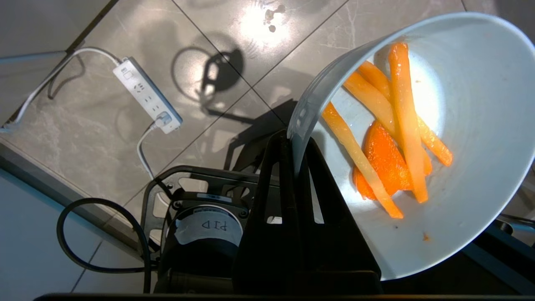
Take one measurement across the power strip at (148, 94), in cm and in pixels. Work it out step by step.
Real size: about 6.1 cm
Edges: (139, 103), (157, 88)
Size in pixels = sqrt((157 - 139)^2 + (103 - 88)^2) = 23 px
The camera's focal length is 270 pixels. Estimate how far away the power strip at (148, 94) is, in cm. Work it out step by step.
Distance = focal length * real size / size in pixels = 270 * 6.1 / 23 = 71.6 cm
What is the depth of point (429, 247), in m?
0.13
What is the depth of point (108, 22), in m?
0.67
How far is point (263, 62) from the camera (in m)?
0.76
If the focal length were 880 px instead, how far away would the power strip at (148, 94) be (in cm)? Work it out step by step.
Distance = focal length * real size / size in pixels = 880 * 6.1 / 23 = 233.4 cm
